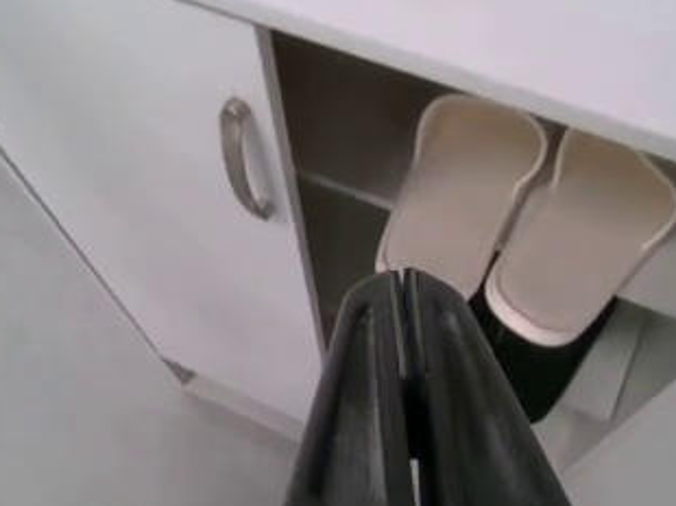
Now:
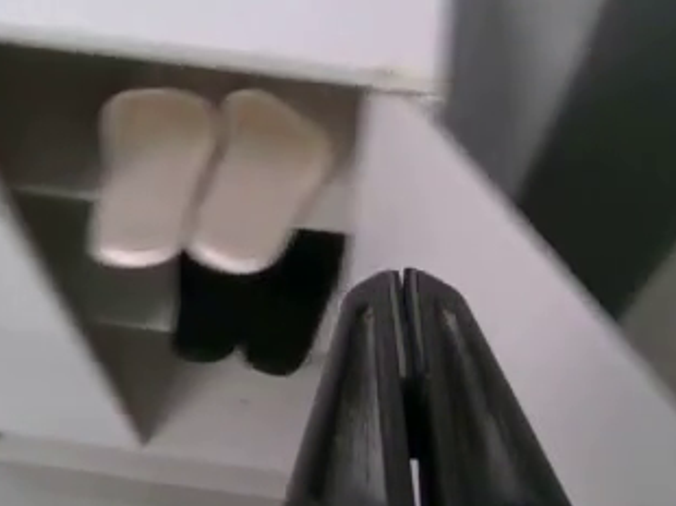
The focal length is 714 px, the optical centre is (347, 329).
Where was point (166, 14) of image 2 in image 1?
[591, 50]
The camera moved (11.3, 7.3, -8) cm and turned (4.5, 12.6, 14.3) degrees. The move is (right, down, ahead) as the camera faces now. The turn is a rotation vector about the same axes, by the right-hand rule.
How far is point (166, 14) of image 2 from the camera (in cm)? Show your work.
Match in image 1: (591, 50)
Lens distortion: small
Corrected for the turn = (591, 50) rotated by (-4.5, -12.6, -14.3) degrees = (359, 93)
Parallax in x = 359 − 166 = 193 px
Pixels from centre = 359 − 347 = 12 px
Depth = (focal length × move right − pixels from centre × move ahead) / parallax = (714 × 11.3 − 12 × (-8)) / 193 = (8068.2 − (-96)) / 193 = 8164.2 / 193 = 42.3 cm
